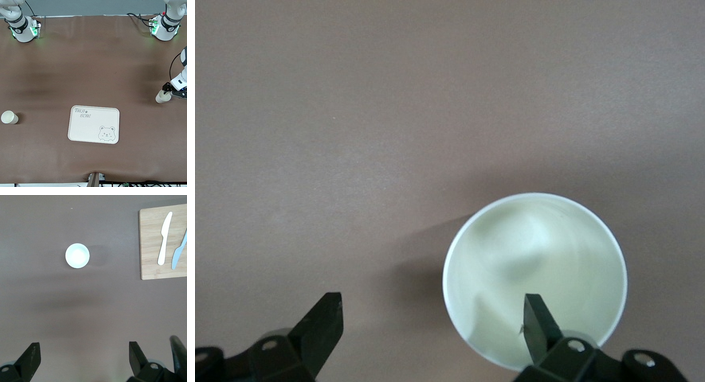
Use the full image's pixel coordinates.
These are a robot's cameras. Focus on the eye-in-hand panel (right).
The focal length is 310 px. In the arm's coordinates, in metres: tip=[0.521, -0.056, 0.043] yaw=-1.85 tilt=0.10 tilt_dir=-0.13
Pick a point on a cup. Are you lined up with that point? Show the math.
Cup: at (546, 255)
Spot straight below the gripper: (438, 284)
Offset right in the picture ≈ 0.070 m
Offset up in the picture ≈ 0.021 m
Picture right, in the arm's axes = (cos(yaw), sin(yaw)) = (cos(-1.85), sin(-1.85)) = (-0.276, -0.961)
Picture up, in the arm's axes = (-sin(yaw), cos(yaw)) = (0.961, -0.276)
Move = offset right * picture right + offset up * picture up = 0.070 * (-0.276, -0.961) + 0.021 * (0.961, -0.276) = (0.001, -0.073) m
Target = tip + move = (0.521, -0.056) + (0.001, -0.073) = (0.522, -0.129) m
Distance to move = sqrt(0.001^2 + (-0.073)^2) = 0.073 m
Lined up (within 0.02 m)? 0.073 >= 0.02, so no
